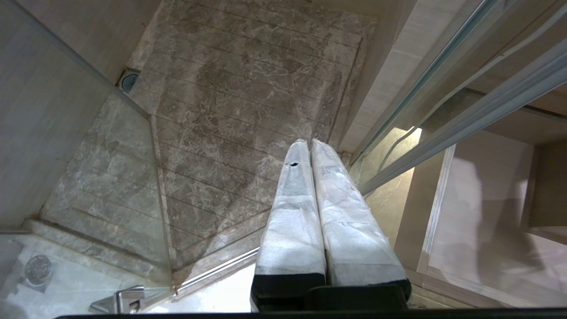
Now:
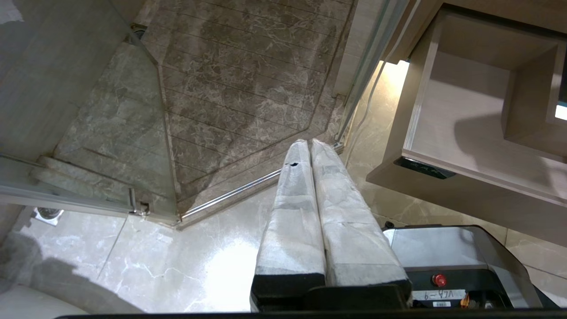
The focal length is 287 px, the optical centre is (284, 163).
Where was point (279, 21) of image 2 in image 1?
[281, 66]
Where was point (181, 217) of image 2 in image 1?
[177, 290]
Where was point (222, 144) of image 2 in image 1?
[220, 205]
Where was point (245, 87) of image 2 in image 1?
[244, 141]
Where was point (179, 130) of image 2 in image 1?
[174, 189]
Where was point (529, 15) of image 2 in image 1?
[559, 111]
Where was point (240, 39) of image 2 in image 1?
[239, 86]
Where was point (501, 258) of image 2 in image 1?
out of view
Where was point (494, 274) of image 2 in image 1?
out of view
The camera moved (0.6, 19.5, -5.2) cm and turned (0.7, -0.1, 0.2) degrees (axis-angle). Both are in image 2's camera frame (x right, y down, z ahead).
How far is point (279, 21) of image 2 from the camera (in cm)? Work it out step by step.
In image 1: (281, 66)
Lens distortion: small
Without the rotation = (281, 66) rotated by (-0.7, 0.1, -0.2) degrees = (281, 70)
Disparity in y = 70 − 21 = 49 px
Pixels from centre = 70 − 163 = -93 px
Depth = (focal length × move down − pixels from centre × move ahead) / disparity = (287 × 19.5 − (-93) × (-5.2)) / 49 = (5596.5 − 483.6) / 49 = 5112.9 / 49 = 104.3 cm
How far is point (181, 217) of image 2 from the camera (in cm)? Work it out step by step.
In image 1: (177, 290)
Lens distortion: small
Without the rotation = (177, 290) rotated by (-0.7, 0.1, -0.2) degrees = (177, 295)
Disparity in y = 295 − 217 = 78 px
Pixels from centre = 295 − 163 = 132 px
Depth = (focal length × move down − pixels from centre × move ahead) / disparity = (287 × 19.5 − 132 × (-5.2)) / 78 = (5596.5 − (-686.4)) / 78 = 6282.9 / 78 = 80.5 cm
